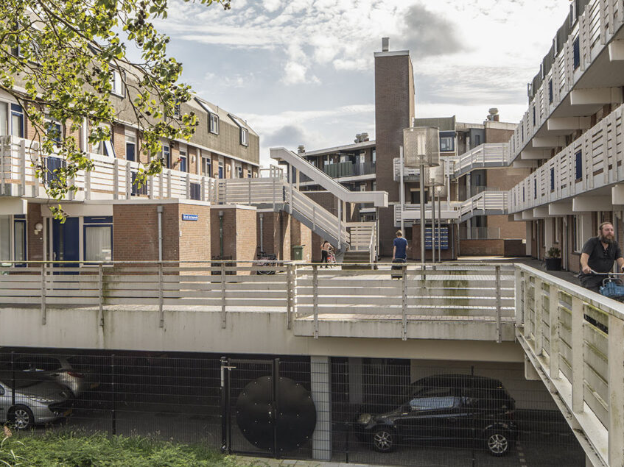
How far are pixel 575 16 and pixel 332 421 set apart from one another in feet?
52.5

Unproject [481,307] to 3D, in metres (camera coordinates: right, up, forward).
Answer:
(2.78, -1.23, 11.86)

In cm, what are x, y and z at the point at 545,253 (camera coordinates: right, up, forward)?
(1085, -93, 3369)

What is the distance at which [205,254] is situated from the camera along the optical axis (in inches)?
798

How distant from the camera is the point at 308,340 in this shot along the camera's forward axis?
1273cm

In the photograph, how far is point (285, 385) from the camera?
1250cm

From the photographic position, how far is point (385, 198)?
2900 cm

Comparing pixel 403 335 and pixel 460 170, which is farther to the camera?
pixel 460 170

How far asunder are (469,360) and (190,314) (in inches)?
199

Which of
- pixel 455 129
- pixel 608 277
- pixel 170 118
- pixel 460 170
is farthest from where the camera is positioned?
pixel 455 129

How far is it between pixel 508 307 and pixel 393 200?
39.2 metres

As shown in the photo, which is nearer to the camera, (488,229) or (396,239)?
(396,239)

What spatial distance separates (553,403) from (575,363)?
23.4 ft

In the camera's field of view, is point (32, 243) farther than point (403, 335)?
Yes

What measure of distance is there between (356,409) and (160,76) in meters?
8.09

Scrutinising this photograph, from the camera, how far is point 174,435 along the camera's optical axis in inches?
504

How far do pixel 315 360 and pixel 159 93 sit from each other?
7.61m

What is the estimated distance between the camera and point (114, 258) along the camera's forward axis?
60.8 ft

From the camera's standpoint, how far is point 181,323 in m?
13.1

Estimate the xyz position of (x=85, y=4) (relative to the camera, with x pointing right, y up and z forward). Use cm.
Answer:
(-212, 215, 656)

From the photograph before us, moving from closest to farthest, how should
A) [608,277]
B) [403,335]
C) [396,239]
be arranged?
[608,277] → [403,335] → [396,239]

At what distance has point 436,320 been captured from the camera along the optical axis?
12.1 metres

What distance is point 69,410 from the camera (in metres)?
13.2
